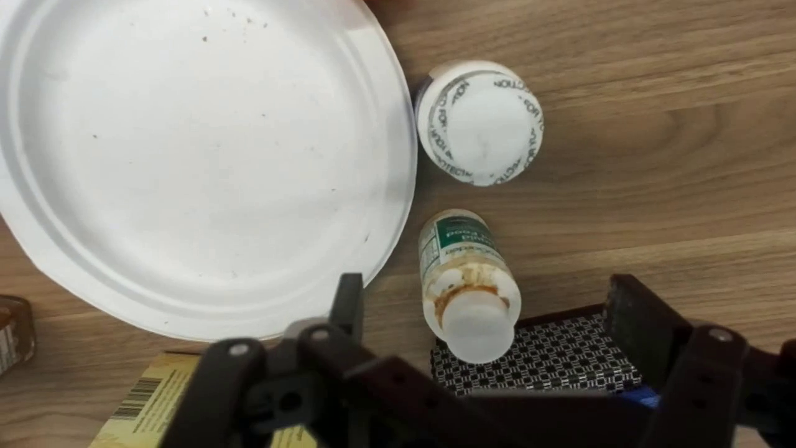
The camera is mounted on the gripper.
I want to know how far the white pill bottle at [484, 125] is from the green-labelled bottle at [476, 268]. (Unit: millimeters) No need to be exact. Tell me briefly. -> About 61 millimetres apart.
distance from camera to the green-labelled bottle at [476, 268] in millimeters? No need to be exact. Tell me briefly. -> Around 189 millimetres.
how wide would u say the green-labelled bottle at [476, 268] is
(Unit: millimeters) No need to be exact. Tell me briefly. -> I'd put it at 40 millimetres.
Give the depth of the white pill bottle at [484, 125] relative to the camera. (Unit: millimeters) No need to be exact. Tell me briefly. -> It's 158 millimetres away.
